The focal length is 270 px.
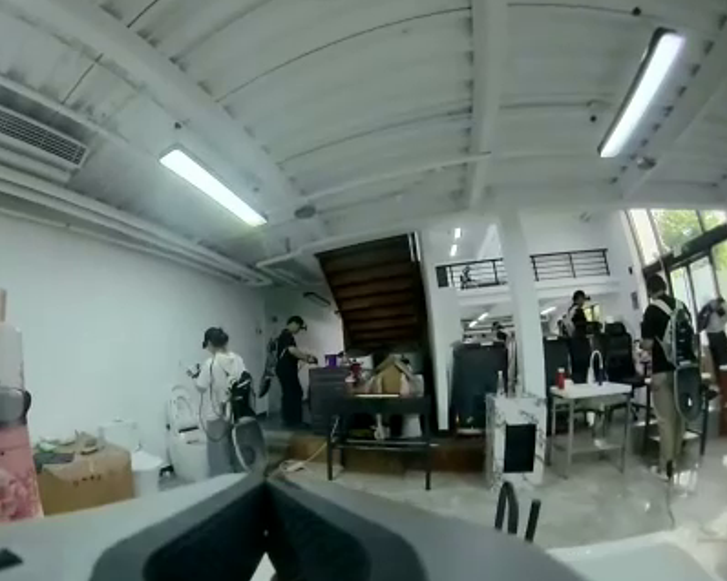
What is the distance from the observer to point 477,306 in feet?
26.67

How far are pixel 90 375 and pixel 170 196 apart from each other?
6.127ft

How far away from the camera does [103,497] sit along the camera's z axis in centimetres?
87.0

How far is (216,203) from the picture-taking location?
255.6 centimetres

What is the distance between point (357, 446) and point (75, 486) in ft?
7.85

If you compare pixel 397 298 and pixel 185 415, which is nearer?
pixel 185 415

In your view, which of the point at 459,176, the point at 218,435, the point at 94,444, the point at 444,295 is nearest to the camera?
the point at 94,444

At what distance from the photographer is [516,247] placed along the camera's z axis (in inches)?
119.13

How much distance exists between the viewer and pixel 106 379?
5.475ft

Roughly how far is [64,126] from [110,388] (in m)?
2.23

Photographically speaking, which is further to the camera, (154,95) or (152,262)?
(152,262)

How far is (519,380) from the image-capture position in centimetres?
275.8

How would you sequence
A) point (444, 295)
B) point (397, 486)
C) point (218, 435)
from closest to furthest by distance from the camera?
point (218, 435)
point (397, 486)
point (444, 295)

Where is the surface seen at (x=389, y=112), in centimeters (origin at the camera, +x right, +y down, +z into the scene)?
(25.0, -130.4, 198.0)

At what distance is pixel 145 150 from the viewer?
1.54m

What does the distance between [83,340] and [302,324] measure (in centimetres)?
271.2

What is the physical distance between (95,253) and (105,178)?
720 millimetres

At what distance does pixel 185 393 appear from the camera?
97.47 inches

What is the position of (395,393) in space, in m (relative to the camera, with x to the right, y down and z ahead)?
(0.361, 1.037, 2.768)

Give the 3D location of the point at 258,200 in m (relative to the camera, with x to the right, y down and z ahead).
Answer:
(-1.015, -0.953, 2.657)

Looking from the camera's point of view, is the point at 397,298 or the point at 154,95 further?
the point at 397,298

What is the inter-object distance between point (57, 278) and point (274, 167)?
2125 millimetres

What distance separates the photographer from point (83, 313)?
5.216 feet
